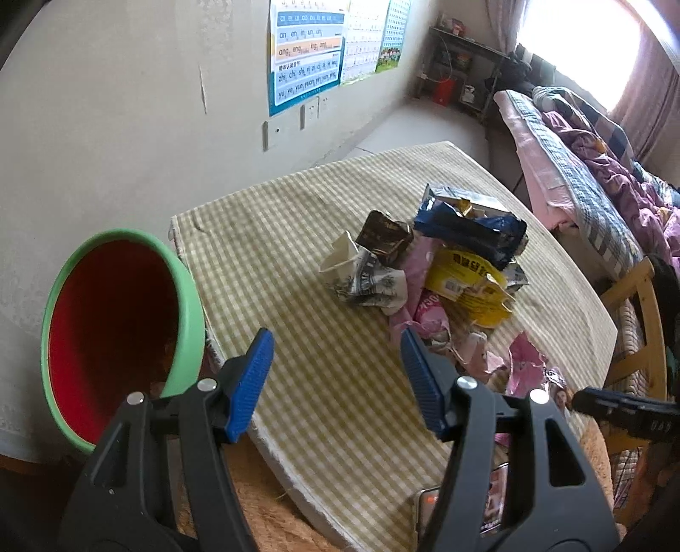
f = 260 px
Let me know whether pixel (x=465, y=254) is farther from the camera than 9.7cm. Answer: Yep
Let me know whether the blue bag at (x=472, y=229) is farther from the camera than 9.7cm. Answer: Yep
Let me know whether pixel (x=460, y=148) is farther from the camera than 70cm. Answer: Yep
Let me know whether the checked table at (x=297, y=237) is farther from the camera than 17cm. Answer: Yep
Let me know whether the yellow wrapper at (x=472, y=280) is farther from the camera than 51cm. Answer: Nope
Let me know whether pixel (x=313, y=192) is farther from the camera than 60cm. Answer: Nope
